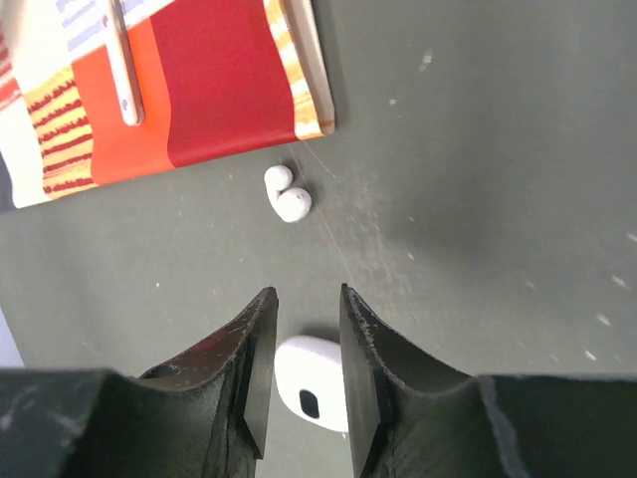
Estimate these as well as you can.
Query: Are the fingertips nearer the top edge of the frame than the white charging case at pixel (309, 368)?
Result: yes
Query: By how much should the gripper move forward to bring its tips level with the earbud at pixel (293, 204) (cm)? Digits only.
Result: 5.0
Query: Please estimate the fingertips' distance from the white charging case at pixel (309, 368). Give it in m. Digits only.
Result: 0.061
